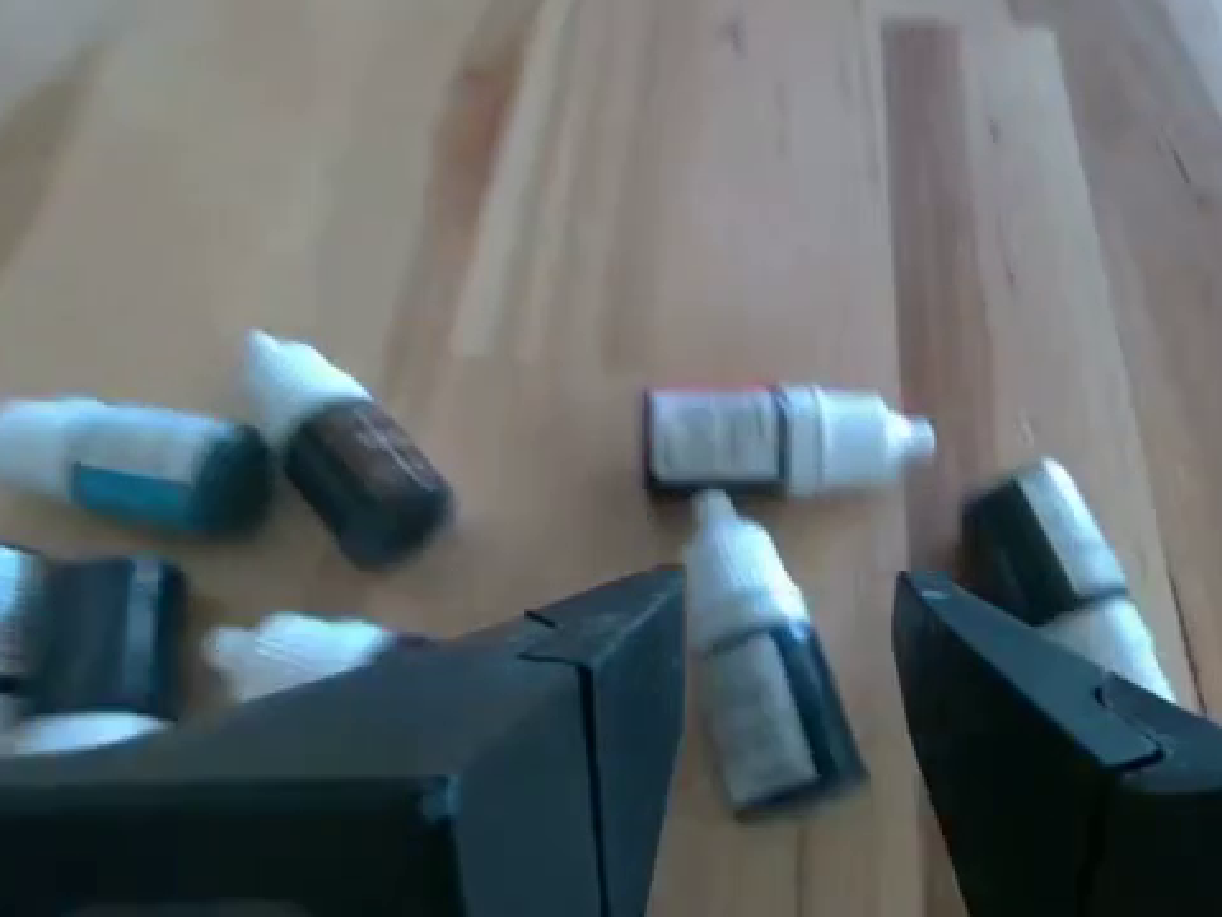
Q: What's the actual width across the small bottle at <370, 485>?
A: Approximately 0.7 inches
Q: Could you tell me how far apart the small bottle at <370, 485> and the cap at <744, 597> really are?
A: Approximately 2.4 inches
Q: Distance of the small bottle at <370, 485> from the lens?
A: Approximately 5.1 inches
